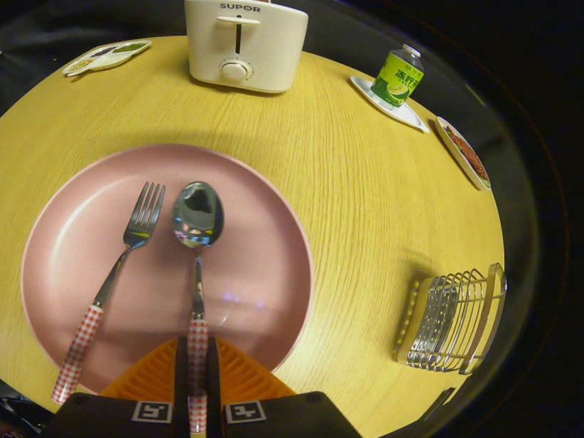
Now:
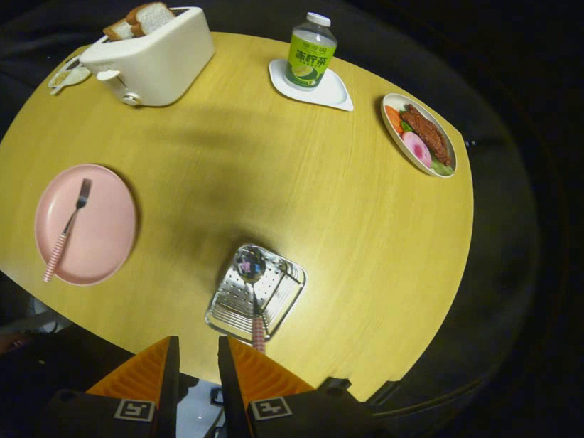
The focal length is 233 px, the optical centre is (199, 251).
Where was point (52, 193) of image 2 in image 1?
[68, 202]
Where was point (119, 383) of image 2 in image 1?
on the gripper
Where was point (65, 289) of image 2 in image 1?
hidden
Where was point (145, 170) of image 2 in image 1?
[273, 170]
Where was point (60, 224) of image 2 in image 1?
[83, 268]
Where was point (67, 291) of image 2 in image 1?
hidden
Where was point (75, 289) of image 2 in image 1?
hidden
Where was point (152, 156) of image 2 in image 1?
[277, 151]
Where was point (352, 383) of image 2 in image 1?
out of view
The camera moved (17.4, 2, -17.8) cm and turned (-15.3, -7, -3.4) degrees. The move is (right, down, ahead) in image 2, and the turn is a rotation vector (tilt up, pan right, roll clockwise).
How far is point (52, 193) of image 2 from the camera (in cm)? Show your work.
Same point in image 1: (68, 202)
Lens distortion: too large to triangulate
Depth ≈ 33.8 cm
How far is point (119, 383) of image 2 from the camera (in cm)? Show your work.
Same point in image 1: it moves with the camera, so can't triangulate
Depth ≈ 8.6 cm
